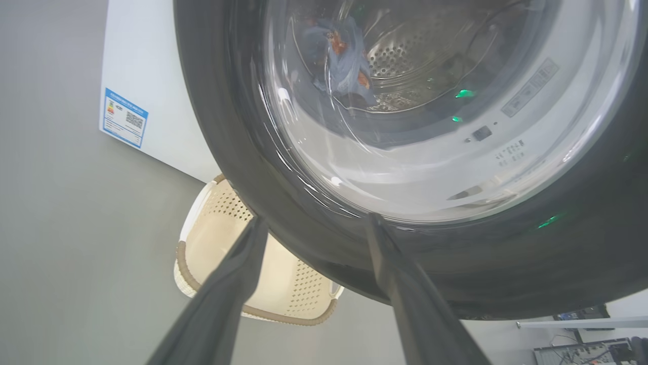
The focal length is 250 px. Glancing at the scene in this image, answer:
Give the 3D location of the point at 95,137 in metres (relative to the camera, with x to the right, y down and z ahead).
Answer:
(-0.446, -0.112, 0.455)

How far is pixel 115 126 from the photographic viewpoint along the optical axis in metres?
0.43

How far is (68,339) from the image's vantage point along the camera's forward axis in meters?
0.32

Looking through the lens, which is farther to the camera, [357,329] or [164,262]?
[357,329]

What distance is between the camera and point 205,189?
389mm

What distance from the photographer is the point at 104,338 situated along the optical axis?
34.0cm

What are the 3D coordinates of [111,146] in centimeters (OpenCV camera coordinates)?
(-42.4, -9.7, 46.7)

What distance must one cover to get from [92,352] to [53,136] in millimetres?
373

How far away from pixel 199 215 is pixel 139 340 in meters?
0.22

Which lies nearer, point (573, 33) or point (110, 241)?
point (573, 33)

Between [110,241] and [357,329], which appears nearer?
[110,241]

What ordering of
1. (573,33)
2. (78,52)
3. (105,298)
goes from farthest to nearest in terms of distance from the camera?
(78,52) > (105,298) > (573,33)

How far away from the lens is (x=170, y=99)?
380 mm

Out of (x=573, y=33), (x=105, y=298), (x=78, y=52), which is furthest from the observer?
(x=78, y=52)

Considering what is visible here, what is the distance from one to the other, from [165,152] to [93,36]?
13.92 inches

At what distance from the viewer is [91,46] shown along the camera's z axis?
1.676 feet

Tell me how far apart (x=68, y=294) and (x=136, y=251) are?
0.345ft

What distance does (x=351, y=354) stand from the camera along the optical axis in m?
0.60

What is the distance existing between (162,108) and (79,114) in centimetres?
21.9

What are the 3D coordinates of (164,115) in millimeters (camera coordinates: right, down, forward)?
(-273, -134, 406)

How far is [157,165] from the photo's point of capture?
0.51m

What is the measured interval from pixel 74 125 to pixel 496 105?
728 millimetres

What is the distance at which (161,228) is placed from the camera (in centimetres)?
46.3
